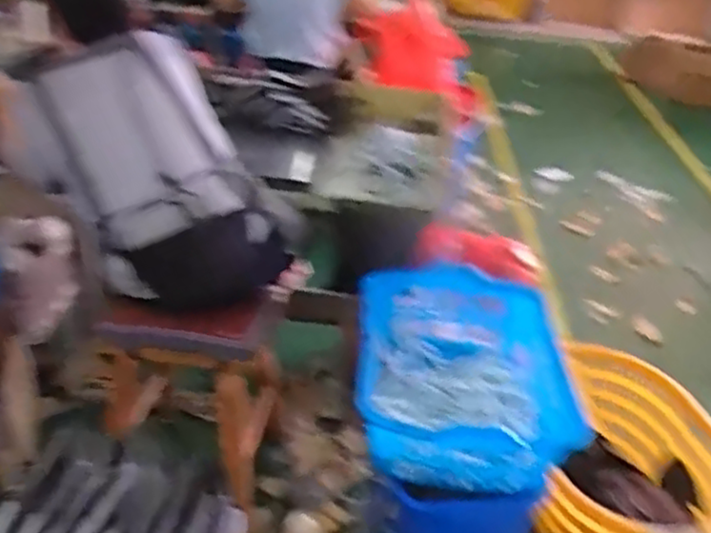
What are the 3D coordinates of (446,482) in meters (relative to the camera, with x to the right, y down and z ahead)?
(0.163, 0.386, 1.320)

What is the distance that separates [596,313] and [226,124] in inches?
60.07

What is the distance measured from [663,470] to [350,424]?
794mm

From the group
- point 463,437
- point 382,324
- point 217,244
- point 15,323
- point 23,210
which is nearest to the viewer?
point 463,437

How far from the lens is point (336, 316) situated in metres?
2.302

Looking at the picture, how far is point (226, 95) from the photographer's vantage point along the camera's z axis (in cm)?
189.3

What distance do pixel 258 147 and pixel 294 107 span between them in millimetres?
175

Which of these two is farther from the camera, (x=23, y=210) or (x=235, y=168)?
(x=23, y=210)

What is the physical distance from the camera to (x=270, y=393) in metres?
1.899

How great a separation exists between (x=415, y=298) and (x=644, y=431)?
2.265 feet

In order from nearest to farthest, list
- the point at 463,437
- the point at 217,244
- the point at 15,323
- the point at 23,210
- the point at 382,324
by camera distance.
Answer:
the point at 463,437 → the point at 217,244 → the point at 382,324 → the point at 15,323 → the point at 23,210

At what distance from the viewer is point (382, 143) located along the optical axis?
1.732m

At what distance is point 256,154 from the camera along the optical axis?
2.046m

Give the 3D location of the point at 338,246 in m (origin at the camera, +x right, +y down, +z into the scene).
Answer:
(-0.041, -0.048, 1.799)

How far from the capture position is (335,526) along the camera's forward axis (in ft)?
5.964

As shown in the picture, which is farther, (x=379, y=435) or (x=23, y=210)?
(x=23, y=210)

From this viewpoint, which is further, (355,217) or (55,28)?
(55,28)

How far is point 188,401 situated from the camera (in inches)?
82.22

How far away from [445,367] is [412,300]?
16.7 cm

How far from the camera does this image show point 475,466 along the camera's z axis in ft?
4.257

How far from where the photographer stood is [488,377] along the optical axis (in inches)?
60.11

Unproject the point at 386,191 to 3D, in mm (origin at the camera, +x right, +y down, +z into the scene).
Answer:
(77, -187, 1843)

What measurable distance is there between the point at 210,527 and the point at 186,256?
2.699 ft
